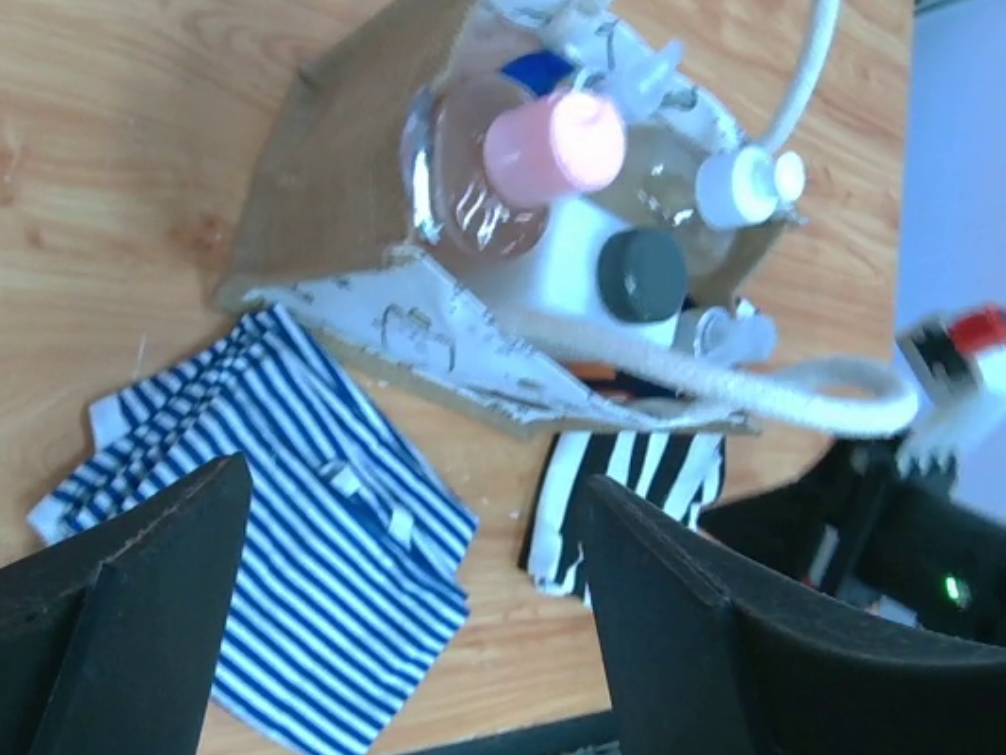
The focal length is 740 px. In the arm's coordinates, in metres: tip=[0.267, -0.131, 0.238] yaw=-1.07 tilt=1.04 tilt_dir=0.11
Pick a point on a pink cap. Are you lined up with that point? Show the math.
Pink cap: at (552, 146)
Going straight down, the gripper lands at: (160, 442)
Offset right in the picture ≈ 0.061 m
Offset up in the picture ≈ 0.091 m
Picture right, in the arm's axes = (cos(yaw), sin(yaw)) = (cos(-1.07), sin(-1.07)) = (0.480, -0.877)
Picture up, in the arm's axes = (-sin(yaw), cos(yaw)) = (0.877, 0.480)
Move = offset right * picture right + offset up * picture up = 0.061 * (0.480, -0.877) + 0.091 * (0.877, 0.480) = (0.109, -0.010) m
New position = tip + move = (0.267, -0.131) + (0.109, -0.010) = (0.376, -0.141) m
Distance to move = sqrt(0.109^2 + (-0.010)^2) = 0.109 m
Lined up (within 0.02 m)? 0.109 >= 0.02, so no
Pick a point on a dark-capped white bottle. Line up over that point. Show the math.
Dark-capped white bottle: at (640, 272)
Going straight down, the gripper lands at: (160, 442)
Offset right in the picture ≈ 0.124 m
Offset up in the picture ≈ 0.067 m
Picture right, in the arm's axes = (cos(yaw), sin(yaw)) = (cos(-1.07), sin(-1.07)) = (0.480, -0.877)
Picture up, in the arm's axes = (-sin(yaw), cos(yaw)) = (0.877, 0.480)
Move = offset right * picture right + offset up * picture up = 0.124 * (0.480, -0.877) + 0.067 * (0.877, 0.480) = (0.118, -0.077) m
New position = tip + move = (0.267, -0.131) + (0.118, -0.077) = (0.385, -0.208) m
Distance to move = sqrt(0.118^2 + (-0.077)^2) = 0.141 m
Lined up already (within 0.02 m)? 0.141 >= 0.02, so no
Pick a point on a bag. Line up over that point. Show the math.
Bag: at (338, 174)
Going straight down, the gripper lands at: (160, 442)
Offset right in the picture ≈ 0.037 m
Offset up in the picture ≈ 0.102 m
Picture right, in the arm's axes = (cos(yaw), sin(yaw)) = (cos(-1.07), sin(-1.07)) = (0.480, -0.877)
Picture up, in the arm's axes = (-sin(yaw), cos(yaw)) = (0.877, 0.480)
Move = offset right * picture right + offset up * picture up = 0.037 * (0.480, -0.877) + 0.102 * (0.877, 0.480) = (0.107, 0.017) m
New position = tip + move = (0.267, -0.131) + (0.107, 0.017) = (0.374, -0.114) m
Distance to move = sqrt(0.107^2 + 0.017^2) = 0.108 m
Lined up already (within 0.02 m)? 0.108 >= 0.02, so no
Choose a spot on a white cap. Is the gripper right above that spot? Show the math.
White cap: at (750, 178)
Going straight down, the gripper lands at: (160, 442)
Offset right in the picture ≈ 0.185 m
Offset up in the picture ≈ 0.112 m
Picture right, in the arm's axes = (cos(yaw), sin(yaw)) = (cos(-1.07), sin(-1.07)) = (0.480, -0.877)
Picture up, in the arm's axes = (-sin(yaw), cos(yaw)) = (0.877, 0.480)
Move = offset right * picture right + offset up * picture up = 0.185 * (0.480, -0.877) + 0.112 * (0.877, 0.480) = (0.187, -0.108) m
New position = tip + move = (0.267, -0.131) + (0.187, -0.108) = (0.454, -0.239) m
Distance to move = sqrt(0.187^2 + (-0.108)^2) = 0.216 m
Lined up (within 0.02 m)? 0.216 >= 0.02, so no
